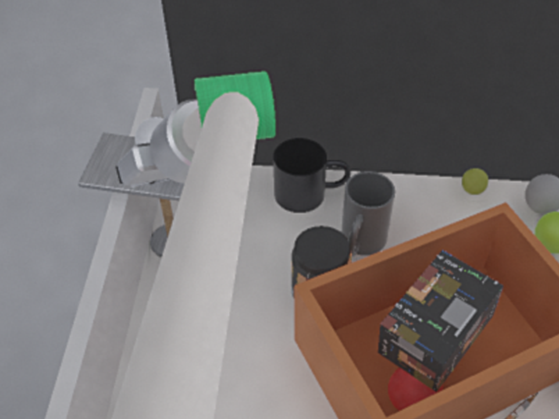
How far off is the ball at pixel column 474, row 181 from the box at pixel column 438, row 319 (centimetres)?
About 34 centimetres
Depth reading at the ball at pixel column 474, row 181 (centimetres)?
About 104 centimetres
How far does point column 345, row 330 lie from the point of view of this shot (centimetres)?
About 91 centimetres
Need depth of point column 199, row 95 from the camera. Measure in centimetres.
About 57 centimetres
Between point column 345, row 330 and point column 387, row 402, what's the distance (centimetres)?
About 11 centimetres
Camera-to-box at pixel column 438, row 319 range (centimetres)?
About 76 centimetres
